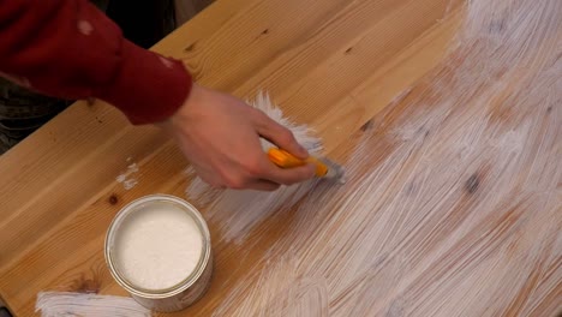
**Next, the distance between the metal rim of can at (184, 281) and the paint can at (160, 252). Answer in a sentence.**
I'd say 5.0 centimetres.

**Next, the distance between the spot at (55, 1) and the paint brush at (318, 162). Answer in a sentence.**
I'd say 30.1 centimetres.

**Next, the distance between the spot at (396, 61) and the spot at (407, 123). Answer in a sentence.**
I'd say 6.9 centimetres.

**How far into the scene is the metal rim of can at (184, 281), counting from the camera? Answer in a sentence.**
It's about 94.2 centimetres away.

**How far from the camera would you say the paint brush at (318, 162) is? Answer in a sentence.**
I'd say 100.1 centimetres.

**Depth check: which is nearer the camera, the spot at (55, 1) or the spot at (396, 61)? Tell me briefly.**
The spot at (55, 1).

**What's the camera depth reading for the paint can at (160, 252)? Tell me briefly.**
Somewhere near 97.8 centimetres.

